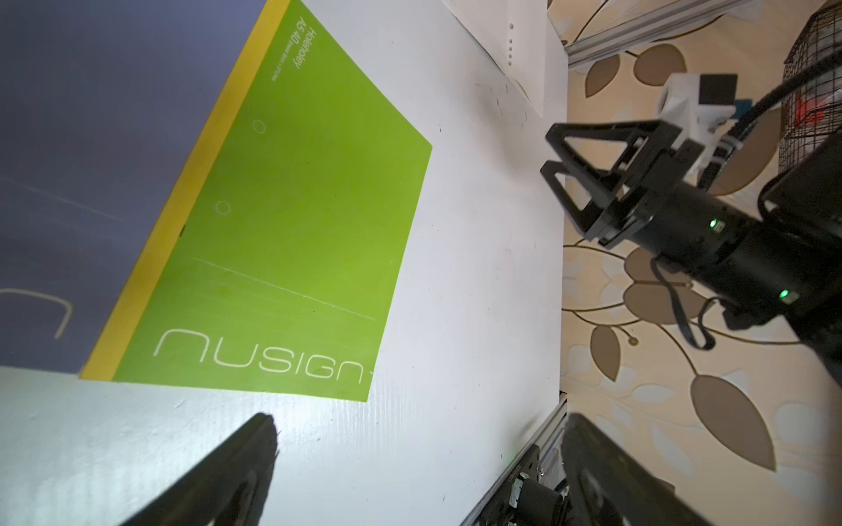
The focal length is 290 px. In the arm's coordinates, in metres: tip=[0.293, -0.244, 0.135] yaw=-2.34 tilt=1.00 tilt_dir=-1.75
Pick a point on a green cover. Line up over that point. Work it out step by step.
Green cover: pixel (267, 311)
Going straight down, the gripper lands at: (259, 360)
Gap right in the image: about 0.005 m
Gap up in the image: about 0.025 m
Image right, in the arm's axes = (cos(yaw), sin(yaw)) = (cos(-2.34), sin(-2.34)) = (-0.696, -0.718)
Image up, in the arm's axes = (-sin(yaw), cos(yaw)) = (0.718, -0.696)
Move = gap right * image right + gap up * image up = 0.005 * (-0.696, -0.718) + 0.025 * (0.718, -0.696) = (0.014, -0.021) m
Target = tip + move = (0.293, -0.244) + (0.014, -0.021) = (0.307, -0.265) m
Distance to move = sqrt(0.014^2 + (-0.021)^2) = 0.025 m
Already lined up (within 0.02 m)? 0.025 >= 0.02, so no
